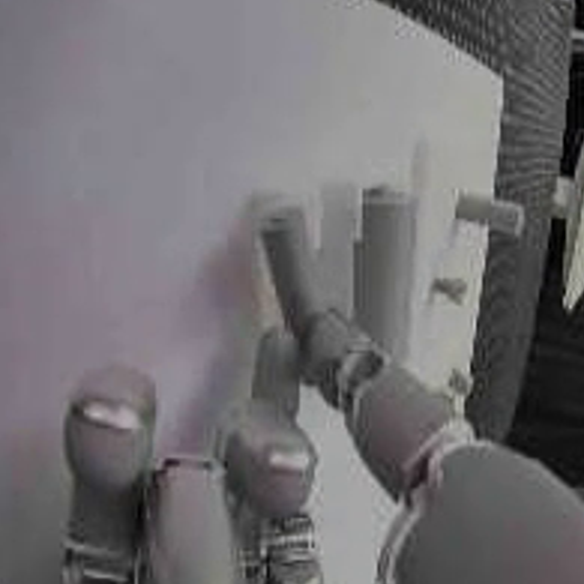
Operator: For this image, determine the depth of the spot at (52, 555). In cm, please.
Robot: 9.6
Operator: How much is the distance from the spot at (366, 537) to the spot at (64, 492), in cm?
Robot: 21.2
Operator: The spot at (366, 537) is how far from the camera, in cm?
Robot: 24.9
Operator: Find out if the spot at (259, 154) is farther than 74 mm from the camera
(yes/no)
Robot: yes
